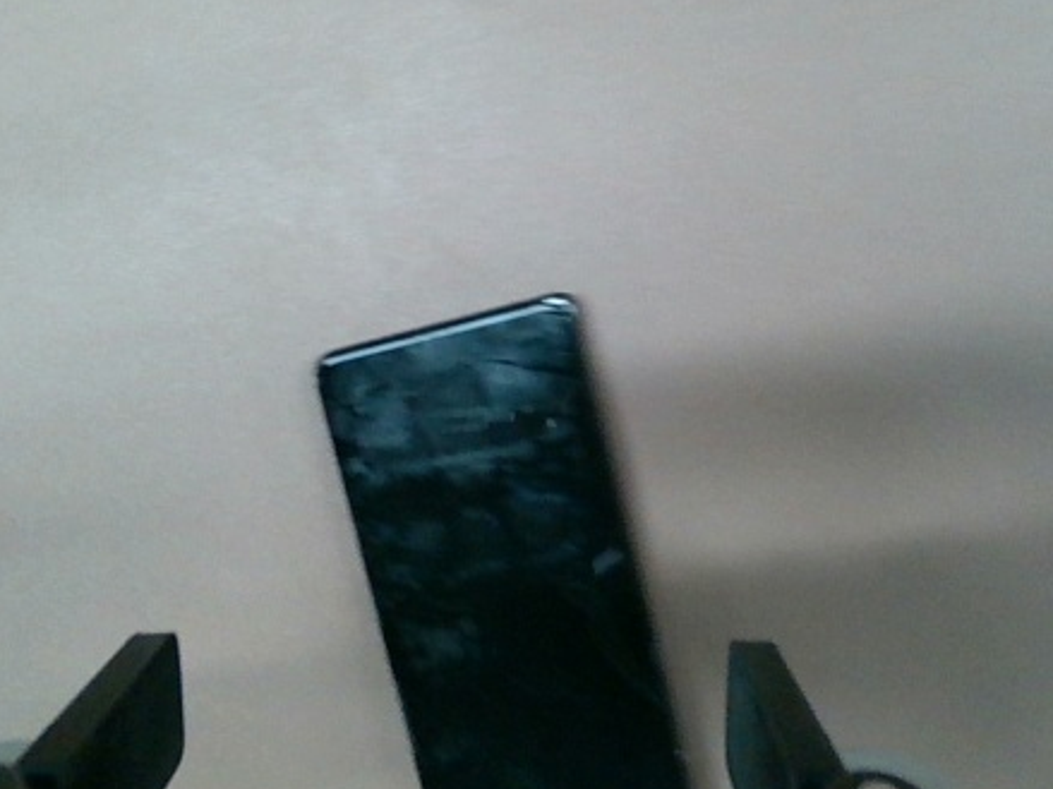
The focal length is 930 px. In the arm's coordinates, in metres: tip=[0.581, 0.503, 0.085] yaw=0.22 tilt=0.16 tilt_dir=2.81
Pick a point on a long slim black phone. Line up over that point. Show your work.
Long slim black phone: pixel (507, 588)
Where the gripper would land: (525, 536)
Gap right in the picture: about -0.005 m
Gap up in the picture: about -0.014 m
Picture right, in the arm's axes = (cos(yaw), sin(yaw)) = (cos(0.22), sin(0.22)) = (0.976, 0.218)
Picture up, in the arm's axes = (-sin(yaw), cos(yaw)) = (-0.218, 0.976)
Move = gap right * picture right + gap up * picture up = -0.005 * (0.976, 0.218) + (-0.014) * (-0.218, 0.976) = (-0.002, -0.015) m
Target = tip + move = (0.581, 0.503) + (-0.002, -0.015) = (0.579, 0.488) m
Distance to move = sqrt((-0.002)^2 + (-0.015)^2) = 0.015 m
Lined up to begin with (within 0.02 m)? 0.015 < 0.02, so yes
